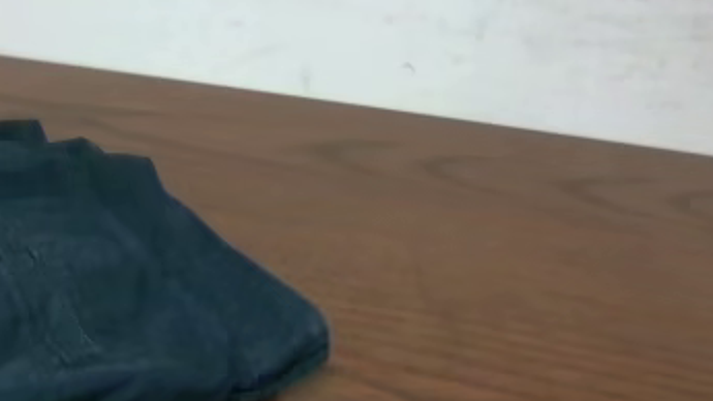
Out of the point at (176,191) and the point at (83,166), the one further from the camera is the point at (176,191).
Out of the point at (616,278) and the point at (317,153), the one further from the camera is the point at (317,153).
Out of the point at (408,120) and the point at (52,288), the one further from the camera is the point at (408,120).
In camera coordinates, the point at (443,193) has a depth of 50.2 cm.
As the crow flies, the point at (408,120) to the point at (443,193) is 12.5 cm.
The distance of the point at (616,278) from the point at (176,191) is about 29.9 cm.
